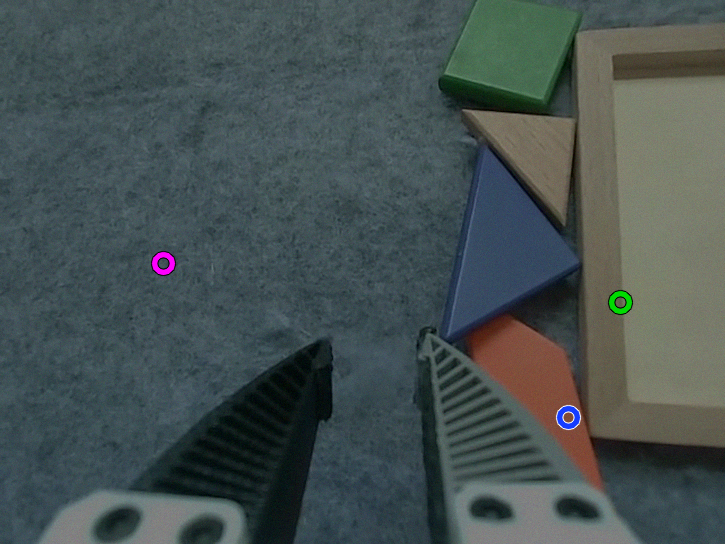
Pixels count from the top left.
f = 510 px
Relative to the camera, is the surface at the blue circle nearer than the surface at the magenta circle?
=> Yes
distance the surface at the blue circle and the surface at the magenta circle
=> 5.4 in
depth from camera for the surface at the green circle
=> 5.5 in
